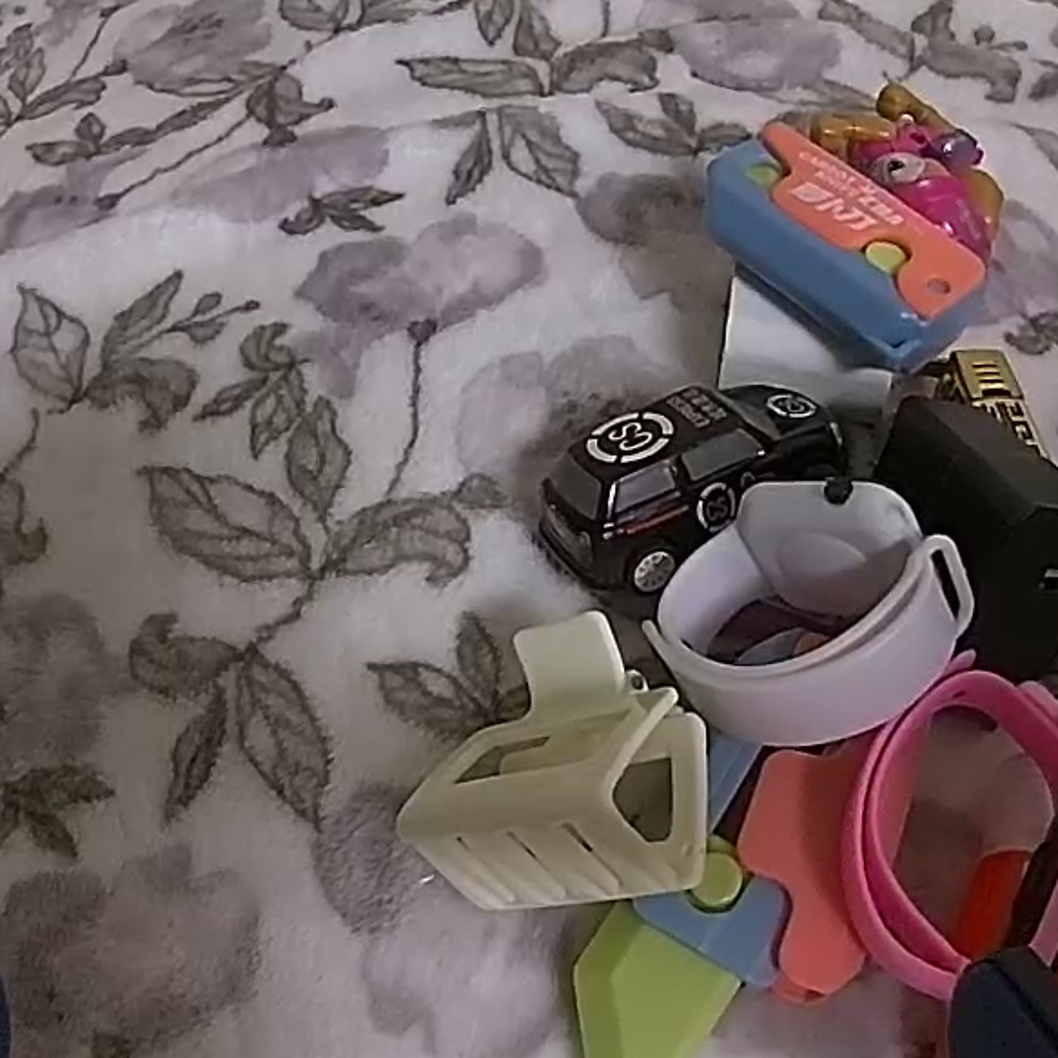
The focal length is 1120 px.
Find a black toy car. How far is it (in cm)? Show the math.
Position in the image: (686, 481)
Endpoints: (639, 407), (718, 526)
Span in pixels = sqrt((718 - 639)**2 + (526 - 407)**2) = 143 px
Real span ~ 3.1 cm
Distance from the camera = focal length * real span / span in pixels = 1120 * 3.1 / 143 = 24.3 cm
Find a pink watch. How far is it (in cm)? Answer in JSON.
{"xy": [986, 826], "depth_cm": 21.6}
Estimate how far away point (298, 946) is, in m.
0.223
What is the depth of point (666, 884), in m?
0.191
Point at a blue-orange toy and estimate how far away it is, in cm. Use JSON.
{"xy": [841, 236], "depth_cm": 23.3}
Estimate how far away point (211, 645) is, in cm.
25.8
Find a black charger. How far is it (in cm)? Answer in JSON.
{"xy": [1004, 527], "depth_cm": 18.8}
